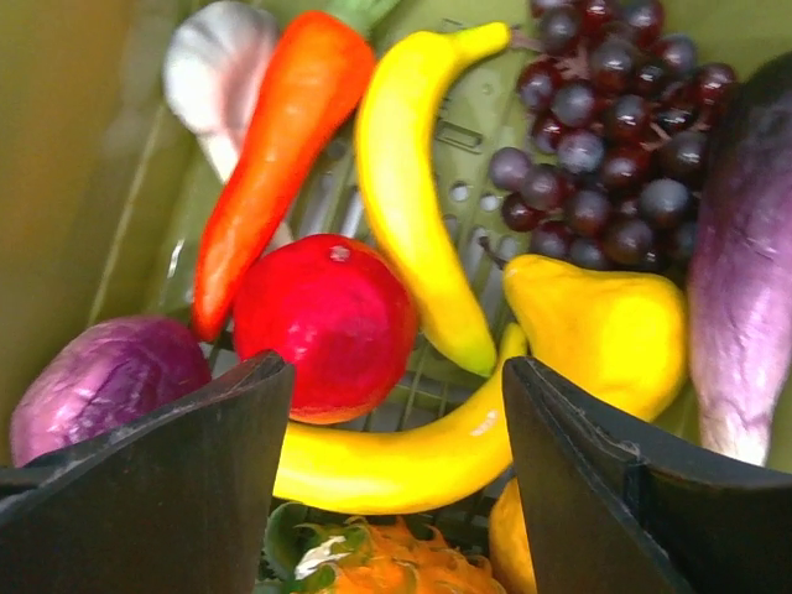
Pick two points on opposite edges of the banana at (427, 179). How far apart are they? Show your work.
Actual size ~ 12.9 cm
Edge pixels: (421, 324), (434, 32)
Size in pixels = sqrt((434 - 421)**2 + (324 - 32)**2) = 292 px
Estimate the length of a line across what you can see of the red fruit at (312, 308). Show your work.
Actual size ~ 7.0 cm
Edge pixels: (267, 254), (385, 396)
Size in pixels = sqrt((385 - 267)**2 + (396 - 254)**2) = 185 px
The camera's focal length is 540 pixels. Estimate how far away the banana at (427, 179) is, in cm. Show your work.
Distance from the camera = focal length * actual size / size in pixels = 540 * 12.9 / 292 = 23.9 cm
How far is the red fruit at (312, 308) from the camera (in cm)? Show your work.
Distance from the camera = focal length * actual size / size in pixels = 540 * 7.0 / 185 = 20.4 cm
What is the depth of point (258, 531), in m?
0.12
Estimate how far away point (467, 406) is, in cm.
23.3
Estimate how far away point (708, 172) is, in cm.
20.0
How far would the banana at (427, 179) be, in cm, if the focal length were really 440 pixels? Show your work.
Distance from the camera = focal length * actual size / size in pixels = 440 * 12.9 / 292 = 19.4 cm
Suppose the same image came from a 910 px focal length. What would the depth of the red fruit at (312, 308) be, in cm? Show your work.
Distance from the camera = focal length * actual size / size in pixels = 910 * 7.0 / 185 = 34.4 cm
